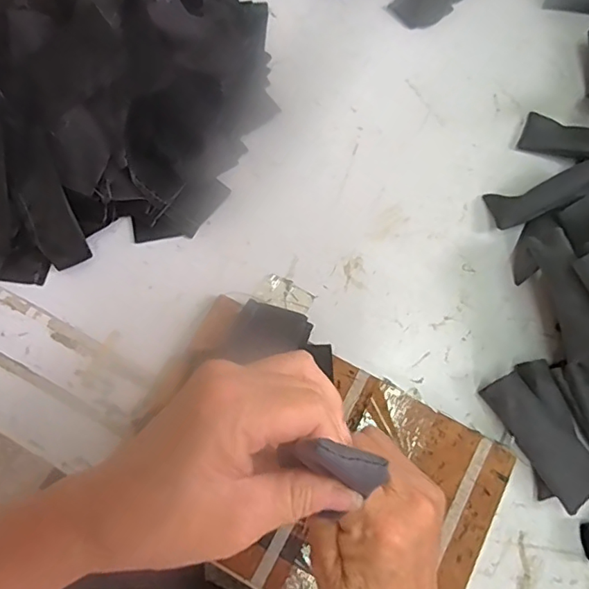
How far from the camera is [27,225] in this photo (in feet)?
1.471

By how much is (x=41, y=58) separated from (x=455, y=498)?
0.482m

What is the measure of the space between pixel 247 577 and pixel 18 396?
0.770 feet

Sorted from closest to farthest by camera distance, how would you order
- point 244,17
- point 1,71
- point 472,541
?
point 472,541 → point 1,71 → point 244,17

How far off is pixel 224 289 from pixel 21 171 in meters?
0.195

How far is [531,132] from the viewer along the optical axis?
0.504 meters

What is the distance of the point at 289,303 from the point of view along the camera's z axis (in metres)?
0.452

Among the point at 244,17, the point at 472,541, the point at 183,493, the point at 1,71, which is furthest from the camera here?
the point at 244,17

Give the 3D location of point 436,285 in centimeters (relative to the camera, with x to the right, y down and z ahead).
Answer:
(12.6, -0.8, 46.1)

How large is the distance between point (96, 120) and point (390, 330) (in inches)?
11.91

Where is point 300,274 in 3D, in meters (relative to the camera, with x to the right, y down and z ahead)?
(0.005, -0.018, 0.462)

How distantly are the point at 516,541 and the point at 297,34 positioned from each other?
1.680 feet

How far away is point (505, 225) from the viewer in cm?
46.1

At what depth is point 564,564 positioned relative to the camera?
39.6cm

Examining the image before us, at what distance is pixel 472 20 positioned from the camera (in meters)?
0.551

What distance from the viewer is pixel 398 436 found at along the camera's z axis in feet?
1.344

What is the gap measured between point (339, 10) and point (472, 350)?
38.2 centimetres

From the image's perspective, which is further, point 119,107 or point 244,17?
point 244,17

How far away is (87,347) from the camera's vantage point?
1.452 ft

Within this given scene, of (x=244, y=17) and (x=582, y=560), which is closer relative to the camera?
(x=582, y=560)

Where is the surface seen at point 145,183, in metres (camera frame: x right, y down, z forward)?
(-0.132, -0.098, 0.455)

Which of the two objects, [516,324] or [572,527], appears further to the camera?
[516,324]

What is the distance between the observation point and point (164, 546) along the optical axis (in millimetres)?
187
